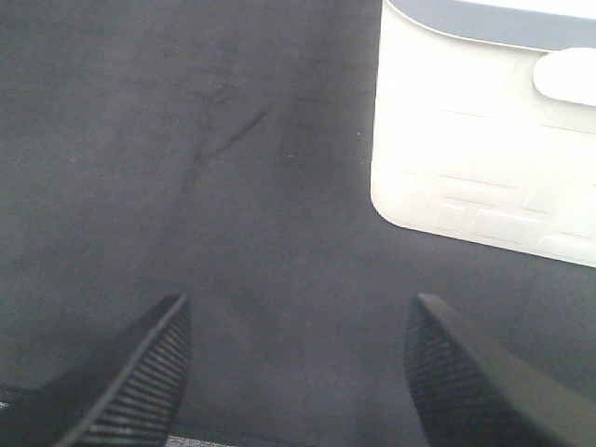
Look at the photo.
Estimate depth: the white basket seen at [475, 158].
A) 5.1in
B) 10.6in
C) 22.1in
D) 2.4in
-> B
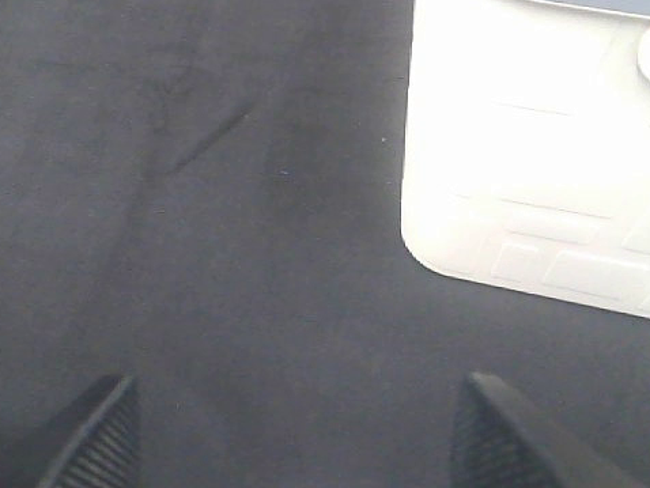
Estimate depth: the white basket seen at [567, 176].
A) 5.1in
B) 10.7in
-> B
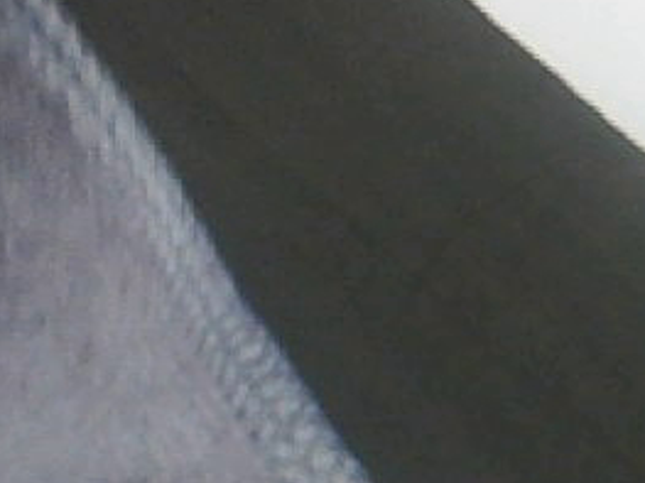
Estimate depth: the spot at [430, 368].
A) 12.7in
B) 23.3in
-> B
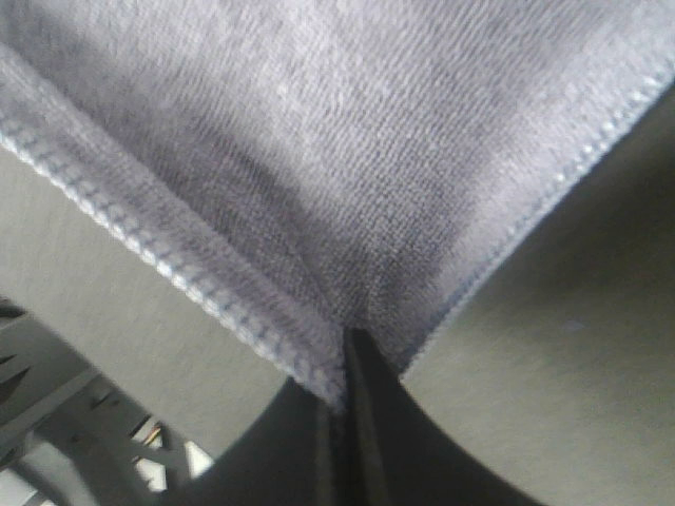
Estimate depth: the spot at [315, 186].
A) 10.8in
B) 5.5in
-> B
